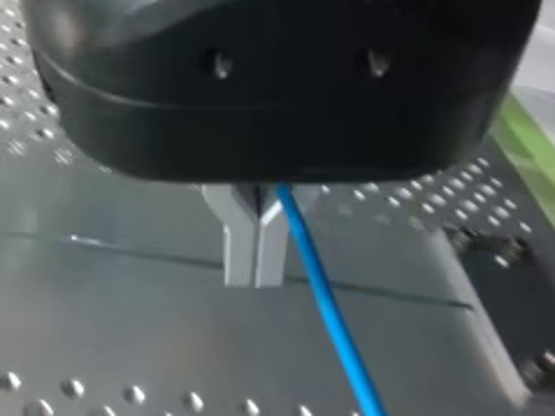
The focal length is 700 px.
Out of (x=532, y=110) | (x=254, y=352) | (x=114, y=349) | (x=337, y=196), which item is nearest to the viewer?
(x=114, y=349)

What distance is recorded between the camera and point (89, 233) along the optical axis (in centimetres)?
27.8

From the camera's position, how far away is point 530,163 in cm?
47.4

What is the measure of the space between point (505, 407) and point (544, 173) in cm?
22.4

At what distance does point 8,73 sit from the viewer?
0.346 m

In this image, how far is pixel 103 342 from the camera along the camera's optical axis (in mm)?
238

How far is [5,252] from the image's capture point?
254 mm

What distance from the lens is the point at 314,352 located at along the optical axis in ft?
0.891

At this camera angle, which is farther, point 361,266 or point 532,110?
point 532,110

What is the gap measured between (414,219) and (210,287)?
137mm

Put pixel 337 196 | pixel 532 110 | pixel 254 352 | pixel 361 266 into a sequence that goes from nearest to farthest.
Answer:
pixel 254 352
pixel 361 266
pixel 337 196
pixel 532 110

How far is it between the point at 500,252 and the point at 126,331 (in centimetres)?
20.6

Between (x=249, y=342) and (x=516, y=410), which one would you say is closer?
(x=249, y=342)

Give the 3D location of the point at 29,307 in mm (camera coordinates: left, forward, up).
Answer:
(86, 238, -35)

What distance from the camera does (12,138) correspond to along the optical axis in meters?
0.307

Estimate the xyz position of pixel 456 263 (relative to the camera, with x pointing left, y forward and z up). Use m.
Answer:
(-0.085, 0.349, -0.027)

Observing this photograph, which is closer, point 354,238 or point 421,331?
point 421,331

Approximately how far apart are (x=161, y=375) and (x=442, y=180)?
0.235 m

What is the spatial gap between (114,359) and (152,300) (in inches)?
1.30

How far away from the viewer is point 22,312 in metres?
0.236

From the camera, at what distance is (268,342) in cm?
26.6

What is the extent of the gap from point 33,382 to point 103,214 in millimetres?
90

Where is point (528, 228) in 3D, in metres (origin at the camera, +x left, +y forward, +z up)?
(-0.136, 0.405, -0.012)
